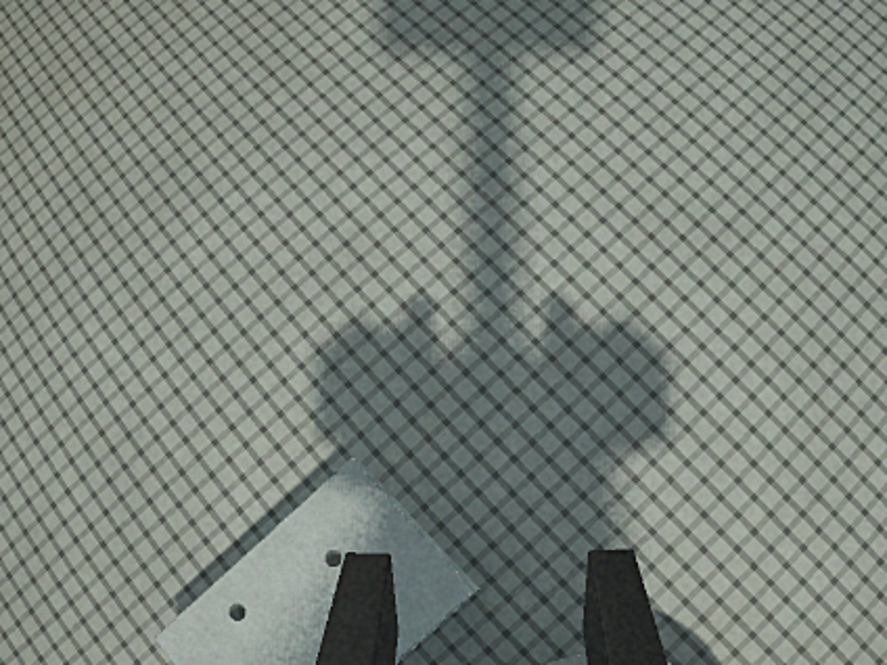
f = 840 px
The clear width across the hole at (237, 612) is 0.6 cm.
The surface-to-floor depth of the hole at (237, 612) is 0.9 cm.
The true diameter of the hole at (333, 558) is 0.6 cm.
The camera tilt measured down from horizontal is 73°.
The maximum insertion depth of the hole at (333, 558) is 0.9 cm.
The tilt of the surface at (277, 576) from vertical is 90°.
